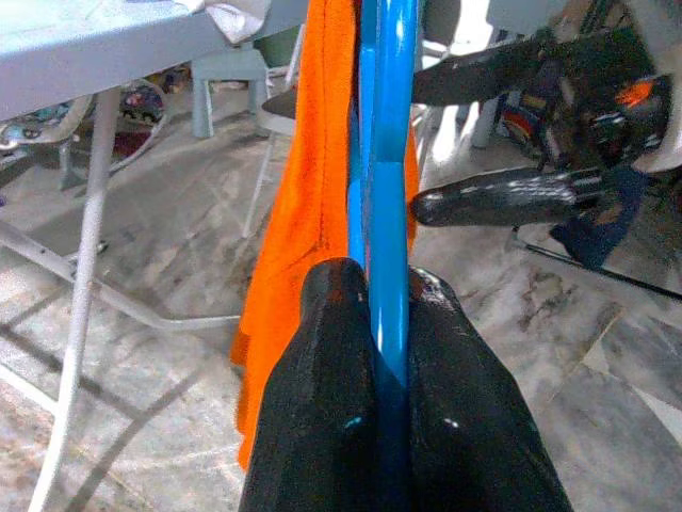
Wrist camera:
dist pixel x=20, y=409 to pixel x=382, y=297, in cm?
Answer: 102.2 cm.
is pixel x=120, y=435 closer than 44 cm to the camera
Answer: Nope.
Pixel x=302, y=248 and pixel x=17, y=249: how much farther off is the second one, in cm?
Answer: 42.6 cm.
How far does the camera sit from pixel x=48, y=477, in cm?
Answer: 67.5 cm.
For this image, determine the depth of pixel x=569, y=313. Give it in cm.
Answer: 119.2 cm.
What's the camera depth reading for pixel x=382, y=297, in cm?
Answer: 6.9 cm.
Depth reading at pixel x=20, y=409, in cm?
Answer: 82.6 cm.
